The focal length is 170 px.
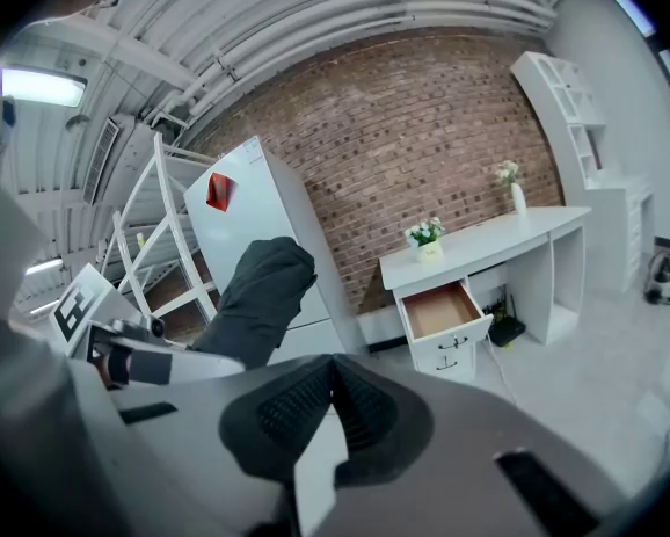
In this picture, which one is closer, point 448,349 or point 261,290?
point 261,290

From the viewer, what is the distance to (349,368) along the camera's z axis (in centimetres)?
8.6

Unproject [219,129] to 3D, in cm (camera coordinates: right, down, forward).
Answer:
(-106.1, -127.6, 117.4)

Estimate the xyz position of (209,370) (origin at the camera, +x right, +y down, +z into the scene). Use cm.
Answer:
(-7.1, 5.8, 7.8)

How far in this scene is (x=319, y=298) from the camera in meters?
0.75

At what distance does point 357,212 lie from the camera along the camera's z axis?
1194mm

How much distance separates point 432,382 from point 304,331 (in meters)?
0.78

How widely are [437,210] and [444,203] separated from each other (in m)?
0.07

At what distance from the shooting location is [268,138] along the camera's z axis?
1147mm

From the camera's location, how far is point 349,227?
122.9cm

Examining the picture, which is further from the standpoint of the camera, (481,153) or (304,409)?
(481,153)

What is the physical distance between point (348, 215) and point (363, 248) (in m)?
0.26

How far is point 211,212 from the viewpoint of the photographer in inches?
27.58

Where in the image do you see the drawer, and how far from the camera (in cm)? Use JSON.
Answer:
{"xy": [439, 309], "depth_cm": 74.9}

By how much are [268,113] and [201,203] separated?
3.389ft

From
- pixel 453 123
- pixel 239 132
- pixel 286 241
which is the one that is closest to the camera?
pixel 286 241

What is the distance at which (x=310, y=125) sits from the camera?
1080 mm

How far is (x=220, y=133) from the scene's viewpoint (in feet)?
3.89
